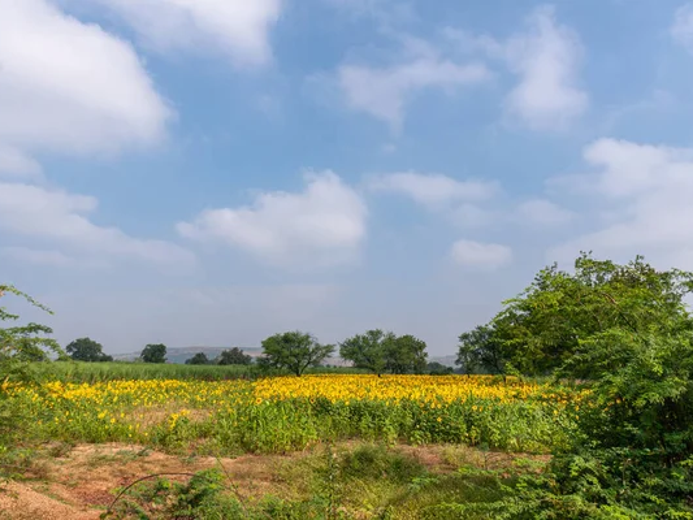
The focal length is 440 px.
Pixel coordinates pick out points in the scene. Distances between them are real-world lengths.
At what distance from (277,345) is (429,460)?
22375mm

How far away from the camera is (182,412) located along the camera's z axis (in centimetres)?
1071

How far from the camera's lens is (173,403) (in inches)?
536

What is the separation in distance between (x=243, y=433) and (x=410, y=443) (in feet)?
12.1

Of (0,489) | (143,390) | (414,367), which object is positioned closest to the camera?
(0,489)

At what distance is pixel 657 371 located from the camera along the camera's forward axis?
3.55m

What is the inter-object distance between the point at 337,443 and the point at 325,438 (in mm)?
589

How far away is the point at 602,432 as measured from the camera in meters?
4.42

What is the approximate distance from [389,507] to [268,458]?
3.90 m

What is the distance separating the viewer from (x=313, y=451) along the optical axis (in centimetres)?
850

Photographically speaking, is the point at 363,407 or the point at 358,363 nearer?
the point at 363,407

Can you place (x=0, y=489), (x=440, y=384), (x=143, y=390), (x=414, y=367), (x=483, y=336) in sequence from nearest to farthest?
(x=0, y=489)
(x=143, y=390)
(x=440, y=384)
(x=483, y=336)
(x=414, y=367)

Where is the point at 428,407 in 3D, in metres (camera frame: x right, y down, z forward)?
(2.02, 3.65, 10.88)

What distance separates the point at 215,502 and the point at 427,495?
8.84 feet

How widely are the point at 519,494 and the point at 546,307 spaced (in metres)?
2.04

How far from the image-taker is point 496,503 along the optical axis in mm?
3654

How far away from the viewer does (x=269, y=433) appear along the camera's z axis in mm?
9346

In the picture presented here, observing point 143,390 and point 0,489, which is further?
point 143,390

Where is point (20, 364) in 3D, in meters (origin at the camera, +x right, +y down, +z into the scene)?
(-4.27, 1.38, 5.68)

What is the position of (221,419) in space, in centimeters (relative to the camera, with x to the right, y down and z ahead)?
(-300, 383, 1050)

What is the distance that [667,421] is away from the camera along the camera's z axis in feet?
13.3

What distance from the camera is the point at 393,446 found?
9217 mm
